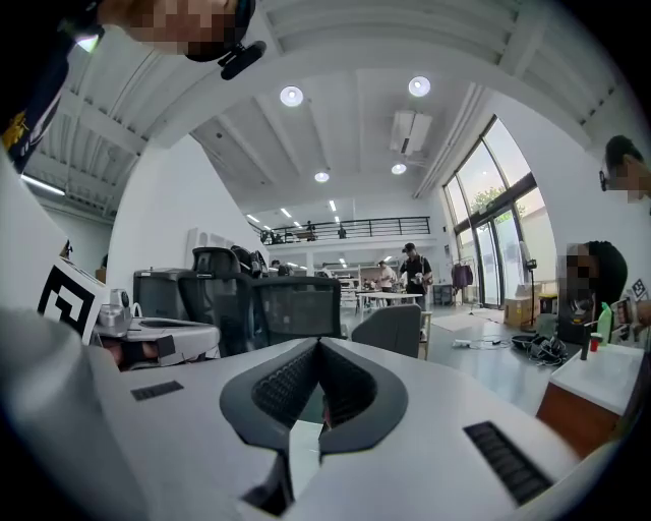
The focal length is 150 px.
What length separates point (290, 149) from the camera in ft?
13.428

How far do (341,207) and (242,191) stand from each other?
405.4 centimetres

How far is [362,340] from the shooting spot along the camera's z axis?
766mm

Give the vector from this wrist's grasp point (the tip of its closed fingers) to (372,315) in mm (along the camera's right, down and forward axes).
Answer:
(252, 226, 626)

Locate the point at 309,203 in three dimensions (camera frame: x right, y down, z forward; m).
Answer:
(-0.537, -2.145, 5.498)

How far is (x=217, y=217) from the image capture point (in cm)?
246.9

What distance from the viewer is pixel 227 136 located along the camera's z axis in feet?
10.610

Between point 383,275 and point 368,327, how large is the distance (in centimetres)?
359.5

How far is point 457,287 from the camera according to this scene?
350.2cm

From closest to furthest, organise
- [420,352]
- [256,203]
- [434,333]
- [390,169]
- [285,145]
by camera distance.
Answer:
[420,352]
[434,333]
[285,145]
[390,169]
[256,203]

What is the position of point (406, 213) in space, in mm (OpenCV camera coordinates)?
(3057, -1768, 5193)

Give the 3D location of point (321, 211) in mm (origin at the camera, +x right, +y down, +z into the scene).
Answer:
(-88, -1935, 5838)

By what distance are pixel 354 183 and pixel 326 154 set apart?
1.542 metres

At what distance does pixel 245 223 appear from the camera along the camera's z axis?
10.573ft

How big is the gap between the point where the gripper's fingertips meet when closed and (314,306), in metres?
0.662

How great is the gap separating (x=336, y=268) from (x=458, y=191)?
195.13 inches

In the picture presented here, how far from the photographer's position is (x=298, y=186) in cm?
546.5

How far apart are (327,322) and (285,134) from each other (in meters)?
5.030

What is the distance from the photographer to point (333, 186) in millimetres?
5384

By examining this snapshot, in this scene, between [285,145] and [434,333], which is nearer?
[434,333]

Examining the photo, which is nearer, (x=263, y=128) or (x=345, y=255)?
(x=263, y=128)

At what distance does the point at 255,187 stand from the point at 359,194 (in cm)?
407.4

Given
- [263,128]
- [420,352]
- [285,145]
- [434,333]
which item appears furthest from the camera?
[285,145]

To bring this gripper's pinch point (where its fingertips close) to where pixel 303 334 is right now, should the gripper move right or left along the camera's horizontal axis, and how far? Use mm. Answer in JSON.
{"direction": "left", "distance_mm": 103}

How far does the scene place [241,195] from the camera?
553.5 cm

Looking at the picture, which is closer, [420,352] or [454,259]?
[420,352]

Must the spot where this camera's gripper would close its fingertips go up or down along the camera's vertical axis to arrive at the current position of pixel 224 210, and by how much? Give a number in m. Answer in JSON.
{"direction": "up", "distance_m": 1.047}
